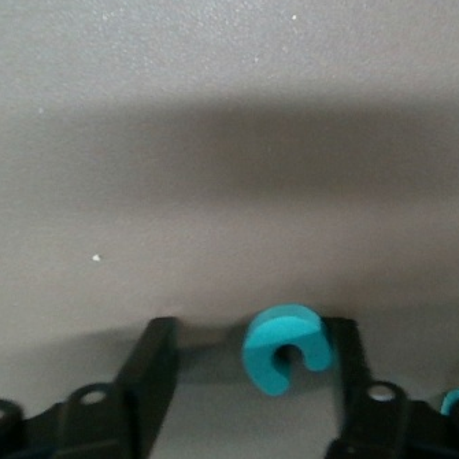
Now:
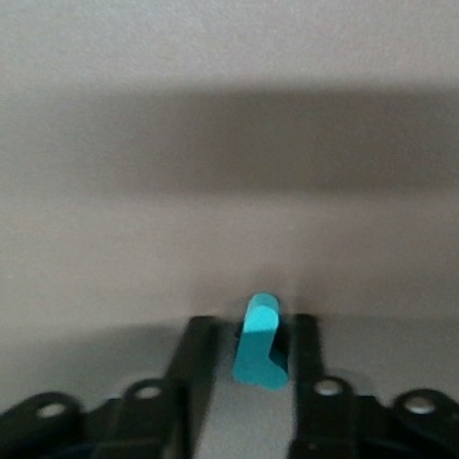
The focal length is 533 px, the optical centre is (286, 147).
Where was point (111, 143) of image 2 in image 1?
[312, 265]
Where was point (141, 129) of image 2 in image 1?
[340, 249]
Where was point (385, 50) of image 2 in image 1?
out of view
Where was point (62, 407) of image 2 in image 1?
on the gripper
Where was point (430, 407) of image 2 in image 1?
on the gripper
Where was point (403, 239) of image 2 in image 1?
out of view
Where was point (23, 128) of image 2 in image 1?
[230, 259]
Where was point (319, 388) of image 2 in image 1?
on the gripper
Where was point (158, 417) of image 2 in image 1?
on the gripper
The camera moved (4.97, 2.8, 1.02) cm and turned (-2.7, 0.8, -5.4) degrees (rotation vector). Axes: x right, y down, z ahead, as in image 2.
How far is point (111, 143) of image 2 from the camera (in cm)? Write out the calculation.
In image 1: (312, 265)
Lens distortion: small
Corrected for the turn = (312, 265) rotated by (2.7, -0.8, 5.4) degrees = (294, 240)
Parallax in x = 294 - 111 = 183 px
Pixels from centre = 294 - 286 = 8 px
Depth = (focal length × move right - pixels from centre × move ahead) / parallax = (533 × 4.97 - 8 × 1.02) / 183 = (2649.01 - 8.16) / 183 = 2640.85 / 183 = 14.4 cm
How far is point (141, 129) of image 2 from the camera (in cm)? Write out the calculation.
In image 1: (340, 249)
Lens distortion: small
Corrected for the turn = (340, 249) rotated by (2.7, -0.8, 5.4) degrees = (324, 227)
Parallax in x = 324 - 141 = 183 px
Pixels from centre = 324 - 286 = 38 px
Depth = (focal length × move right - pixels from centre × move ahead) / parallax = (533 × 4.97 - 38 × 1.02) / 183 = (2649.01 - 38.76) / 183 = 2610.25 / 183 = 14.3 cm
